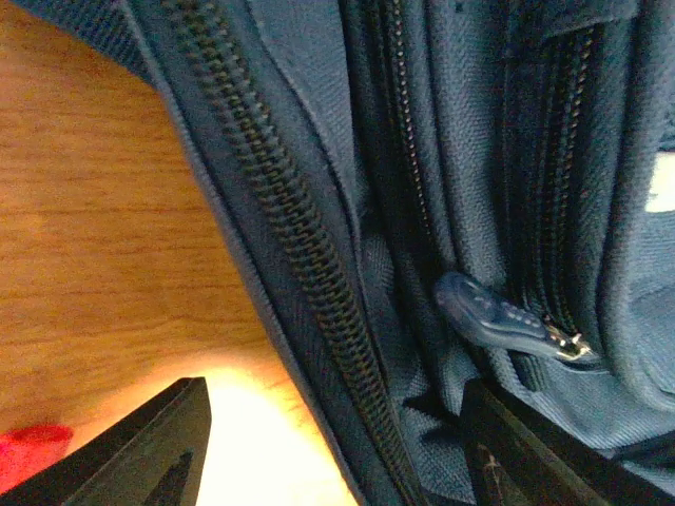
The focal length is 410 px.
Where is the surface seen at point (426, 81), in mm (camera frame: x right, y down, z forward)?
(20, -37, 86)

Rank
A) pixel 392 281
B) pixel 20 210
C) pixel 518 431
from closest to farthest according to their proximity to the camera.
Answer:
pixel 518 431 → pixel 20 210 → pixel 392 281

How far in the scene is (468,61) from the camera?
0.086 metres

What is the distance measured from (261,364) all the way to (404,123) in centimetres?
7.8

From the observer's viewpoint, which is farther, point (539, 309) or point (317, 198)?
point (539, 309)

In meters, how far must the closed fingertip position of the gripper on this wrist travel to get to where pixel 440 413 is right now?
0.039

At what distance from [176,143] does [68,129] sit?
0.077 ft

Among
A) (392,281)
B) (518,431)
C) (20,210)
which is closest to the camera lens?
(518,431)

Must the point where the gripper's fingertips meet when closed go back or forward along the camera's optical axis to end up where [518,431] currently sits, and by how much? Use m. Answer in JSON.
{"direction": "back", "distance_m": 0.027}

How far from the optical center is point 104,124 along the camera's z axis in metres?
0.096

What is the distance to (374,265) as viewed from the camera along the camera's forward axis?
0.365ft

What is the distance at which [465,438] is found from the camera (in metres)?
0.093

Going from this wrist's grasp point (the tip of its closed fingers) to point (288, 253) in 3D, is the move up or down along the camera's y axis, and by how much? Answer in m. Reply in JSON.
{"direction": "up", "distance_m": 0.035}

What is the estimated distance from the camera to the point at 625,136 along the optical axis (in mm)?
75

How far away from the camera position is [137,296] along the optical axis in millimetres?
103

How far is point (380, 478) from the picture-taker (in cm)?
10.3

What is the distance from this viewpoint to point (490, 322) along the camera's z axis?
96 mm

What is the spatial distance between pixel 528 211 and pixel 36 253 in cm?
11.1

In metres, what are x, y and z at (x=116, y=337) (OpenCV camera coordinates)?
(-0.054, 0.020, 0.101)

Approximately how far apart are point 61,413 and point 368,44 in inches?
4.32

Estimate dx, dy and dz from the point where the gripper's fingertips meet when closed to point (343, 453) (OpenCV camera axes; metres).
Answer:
(0.002, 0.014, 0.004)

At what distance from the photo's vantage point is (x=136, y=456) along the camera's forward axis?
6.3 cm

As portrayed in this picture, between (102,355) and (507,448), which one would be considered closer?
(507,448)

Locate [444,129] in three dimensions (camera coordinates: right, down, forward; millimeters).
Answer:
(24, -27, 89)

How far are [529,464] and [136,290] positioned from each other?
0.302ft

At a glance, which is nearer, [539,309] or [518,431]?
[518,431]

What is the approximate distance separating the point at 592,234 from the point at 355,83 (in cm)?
6.0
